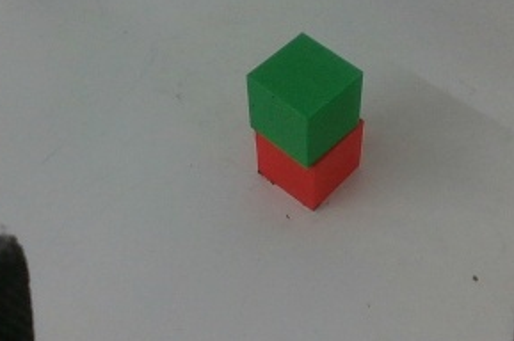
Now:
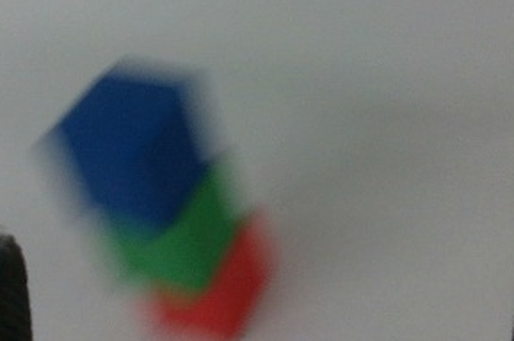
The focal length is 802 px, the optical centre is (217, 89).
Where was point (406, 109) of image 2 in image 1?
[511, 75]
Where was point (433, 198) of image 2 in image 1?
[505, 157]
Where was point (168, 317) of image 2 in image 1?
[268, 171]
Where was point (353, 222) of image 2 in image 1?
[433, 153]
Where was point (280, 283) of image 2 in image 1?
[360, 178]
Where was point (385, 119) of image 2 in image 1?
[489, 78]
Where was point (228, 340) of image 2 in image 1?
[307, 206]
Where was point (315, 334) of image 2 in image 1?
[375, 227]
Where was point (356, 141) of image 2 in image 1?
[459, 87]
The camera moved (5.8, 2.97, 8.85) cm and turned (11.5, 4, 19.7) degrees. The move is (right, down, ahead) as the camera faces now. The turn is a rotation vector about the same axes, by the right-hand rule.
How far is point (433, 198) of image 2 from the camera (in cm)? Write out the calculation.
Match in image 1: (505, 157)
Lens distortion: small
Corrected for the turn = (505, 157) rotated by (-11.5, -4, -19.7) degrees = (484, 224)
Disparity in x = 484 − 433 = 51 px
Pixels from centre = 484 − 217 = 267 px
Depth = (focal length × move right − pixels from centre × move ahead) ÷ disparity = (802 × 5.8 − 267 × 8.85) ÷ 51 = (4651.6 − 2362.95) ÷ 51 = 2288.65 ÷ 51 = 44.9 cm
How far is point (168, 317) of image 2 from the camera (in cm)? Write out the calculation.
Match in image 1: (268, 171)
Lens distortion: small
Corrected for the turn = (268, 171) rotated by (-11.5, -4, -19.7) degrees = (267, 322)
Disparity in x = 267 − 168 = 99 px
Pixels from centre = 267 − 217 = 50 px
Depth = (focal length × move right − pixels from centre × move ahead) ÷ disparity = (802 × 5.8 − 50 × 8.85) ÷ 99 = (4651.6 − 442.5) ÷ 99 = 4209.1 ÷ 99 = 42.5 cm
